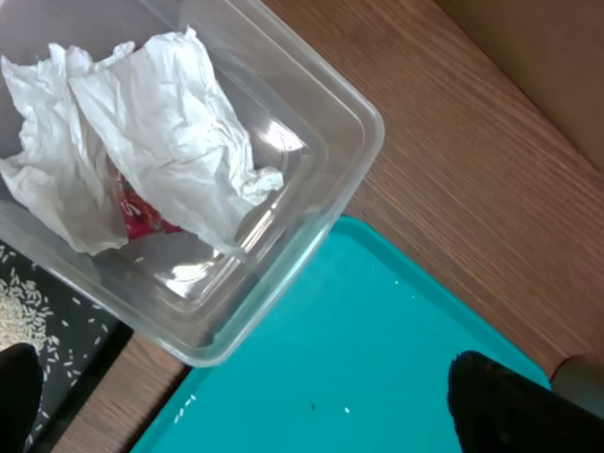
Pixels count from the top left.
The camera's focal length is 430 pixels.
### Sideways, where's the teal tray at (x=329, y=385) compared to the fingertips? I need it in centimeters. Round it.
Right 7 centimetres

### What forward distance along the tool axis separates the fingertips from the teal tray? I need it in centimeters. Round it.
19 centimetres

